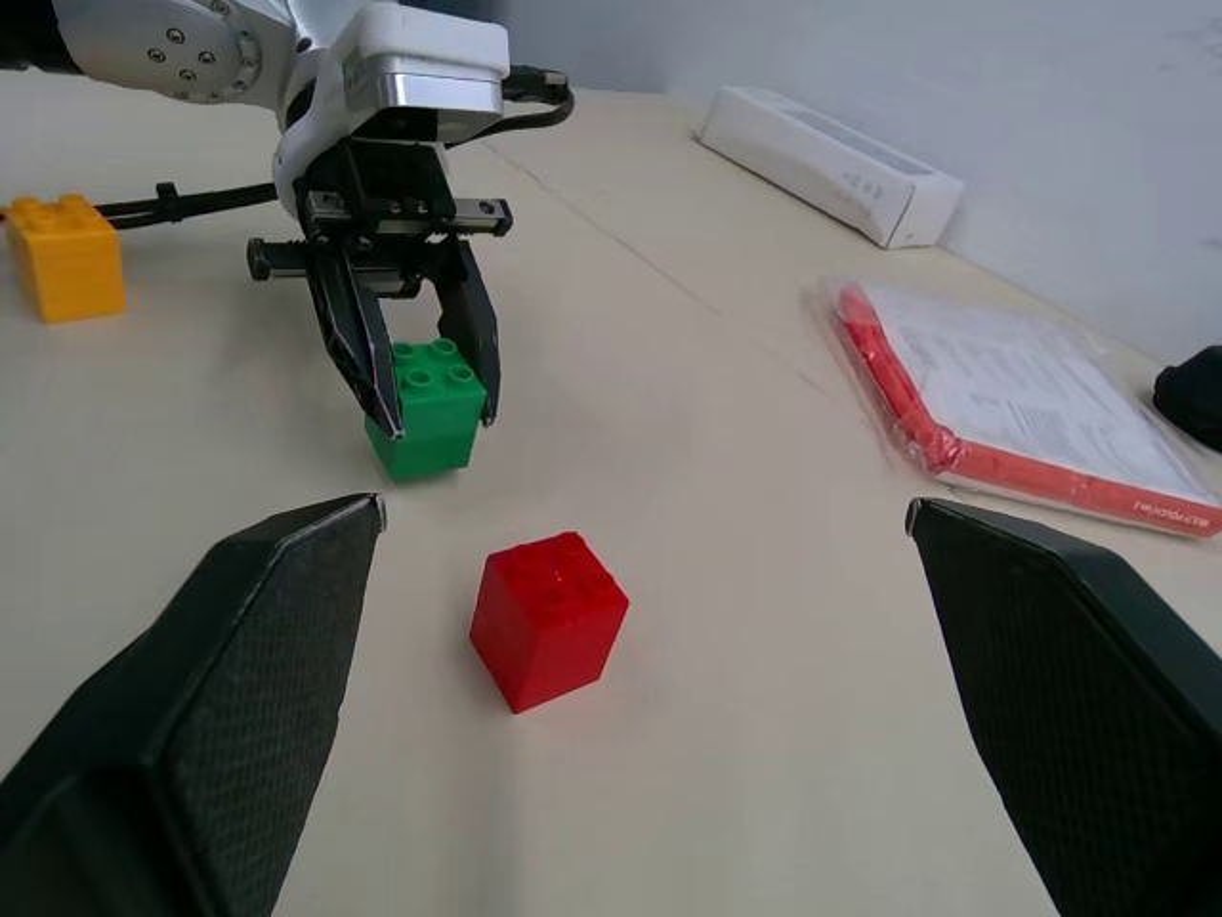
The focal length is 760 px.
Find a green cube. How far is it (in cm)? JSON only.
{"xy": [443, 396], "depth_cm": 25.4}
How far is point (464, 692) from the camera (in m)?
0.215
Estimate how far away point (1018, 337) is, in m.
0.523
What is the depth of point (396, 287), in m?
0.292
